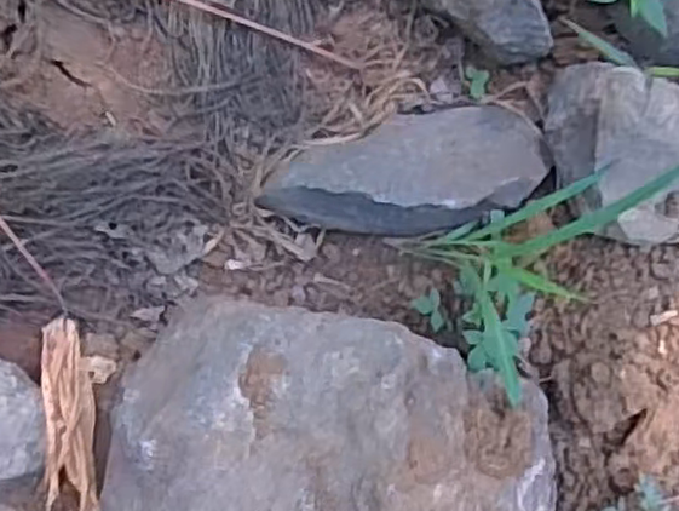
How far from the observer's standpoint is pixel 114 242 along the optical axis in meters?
0.548

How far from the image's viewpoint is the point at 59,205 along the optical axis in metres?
0.522

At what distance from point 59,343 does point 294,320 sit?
0.546 ft

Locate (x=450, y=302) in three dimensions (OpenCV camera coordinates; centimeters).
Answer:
(7.6, 3.2, 58.7)

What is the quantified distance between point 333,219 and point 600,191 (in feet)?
0.555

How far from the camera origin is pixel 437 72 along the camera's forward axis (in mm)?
573

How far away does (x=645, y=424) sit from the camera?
1.847ft

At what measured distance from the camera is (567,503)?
56.8 centimetres

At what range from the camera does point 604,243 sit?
58.7 centimetres

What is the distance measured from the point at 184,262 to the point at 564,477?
0.287m

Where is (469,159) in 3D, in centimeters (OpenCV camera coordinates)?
(7.8, -5.8, 52.1)

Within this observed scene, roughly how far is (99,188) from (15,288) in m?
0.077

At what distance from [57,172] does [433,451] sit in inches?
10.51

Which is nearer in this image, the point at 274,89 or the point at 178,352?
the point at 178,352

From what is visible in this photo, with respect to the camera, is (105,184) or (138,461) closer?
(138,461)

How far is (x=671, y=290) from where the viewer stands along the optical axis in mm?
587

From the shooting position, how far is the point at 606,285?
0.578m

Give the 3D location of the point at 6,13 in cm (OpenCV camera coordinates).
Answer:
(-18.0, -13.0, 48.1)

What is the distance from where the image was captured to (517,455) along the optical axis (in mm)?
496

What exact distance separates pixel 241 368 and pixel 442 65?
25.2 cm
